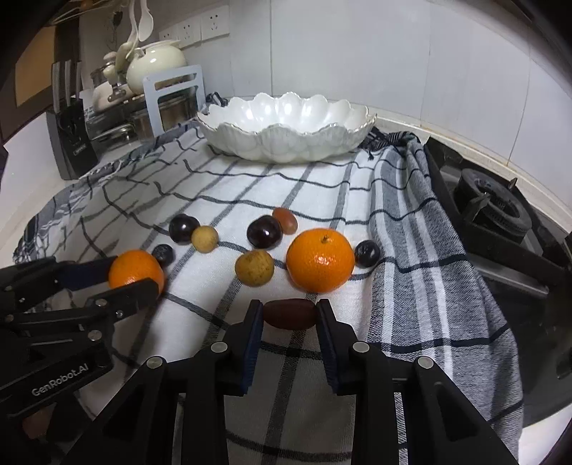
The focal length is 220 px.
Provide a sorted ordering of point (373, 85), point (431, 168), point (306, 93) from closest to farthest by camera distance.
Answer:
point (431, 168), point (373, 85), point (306, 93)

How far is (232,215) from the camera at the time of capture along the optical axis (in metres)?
0.21

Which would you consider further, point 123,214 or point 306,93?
point 306,93

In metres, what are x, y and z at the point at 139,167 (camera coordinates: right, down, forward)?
(-0.272, -0.143, 0.314)

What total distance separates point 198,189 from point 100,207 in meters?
0.17

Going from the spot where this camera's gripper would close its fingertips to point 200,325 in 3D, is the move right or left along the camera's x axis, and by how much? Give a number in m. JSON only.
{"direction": "left", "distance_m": 0.062}

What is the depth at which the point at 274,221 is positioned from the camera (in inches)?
6.90

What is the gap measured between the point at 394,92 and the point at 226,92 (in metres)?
0.41

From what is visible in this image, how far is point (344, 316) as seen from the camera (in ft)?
0.46

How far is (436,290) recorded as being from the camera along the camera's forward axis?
0.13 metres

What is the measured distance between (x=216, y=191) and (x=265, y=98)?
28.9 cm

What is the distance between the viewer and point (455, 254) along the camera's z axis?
0.13m

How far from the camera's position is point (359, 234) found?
194 mm

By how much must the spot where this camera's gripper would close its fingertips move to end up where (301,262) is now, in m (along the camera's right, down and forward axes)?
(0.007, -0.026, 0.011)

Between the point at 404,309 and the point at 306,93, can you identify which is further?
the point at 306,93

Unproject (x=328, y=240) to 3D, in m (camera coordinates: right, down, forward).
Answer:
(0.025, -0.004, 0.140)

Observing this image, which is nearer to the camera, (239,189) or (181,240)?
(181,240)

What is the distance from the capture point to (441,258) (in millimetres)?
144

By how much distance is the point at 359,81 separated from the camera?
34.8 centimetres

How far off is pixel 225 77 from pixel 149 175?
13.71 inches

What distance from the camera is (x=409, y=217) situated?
0.18 metres

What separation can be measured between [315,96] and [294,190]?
0.30 metres

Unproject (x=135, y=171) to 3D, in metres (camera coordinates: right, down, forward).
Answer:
(-0.274, -0.134, 0.307)

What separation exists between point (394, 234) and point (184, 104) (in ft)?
1.80

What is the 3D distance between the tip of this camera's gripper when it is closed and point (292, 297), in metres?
0.02

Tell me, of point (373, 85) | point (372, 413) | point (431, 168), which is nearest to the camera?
point (372, 413)

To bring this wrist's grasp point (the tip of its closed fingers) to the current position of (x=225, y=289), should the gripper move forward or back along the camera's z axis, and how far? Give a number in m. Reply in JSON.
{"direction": "forward", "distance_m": 0.027}
